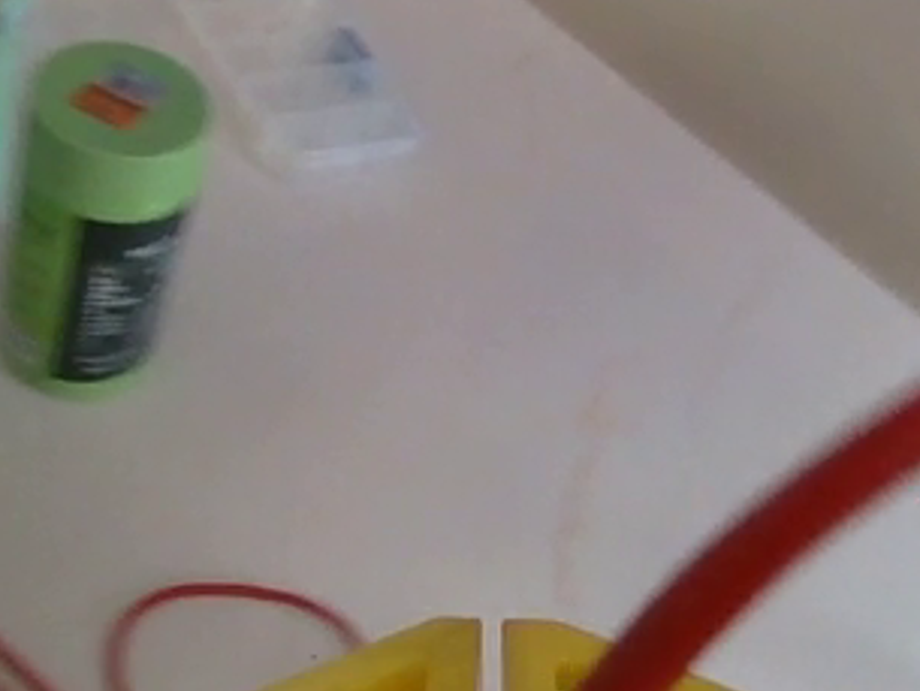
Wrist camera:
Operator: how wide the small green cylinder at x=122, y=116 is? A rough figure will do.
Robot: approx. 5 cm
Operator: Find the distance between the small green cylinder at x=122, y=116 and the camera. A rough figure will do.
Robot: approx. 32 cm
